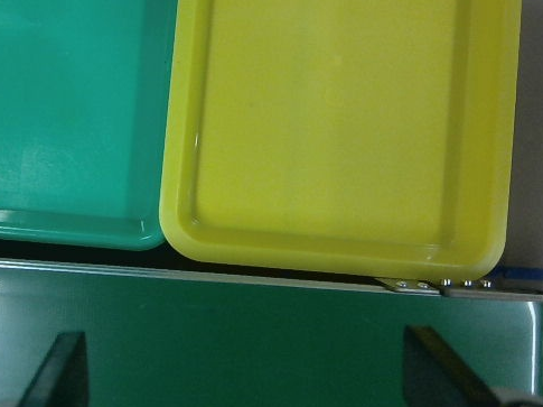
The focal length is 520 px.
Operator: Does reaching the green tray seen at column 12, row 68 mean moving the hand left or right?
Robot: Left.
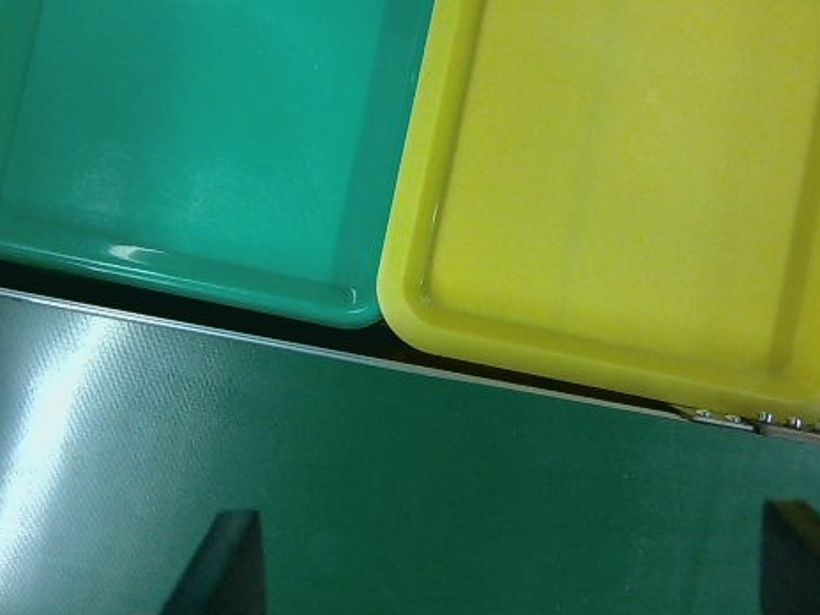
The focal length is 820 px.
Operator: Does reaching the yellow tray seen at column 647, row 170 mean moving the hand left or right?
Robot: Right.
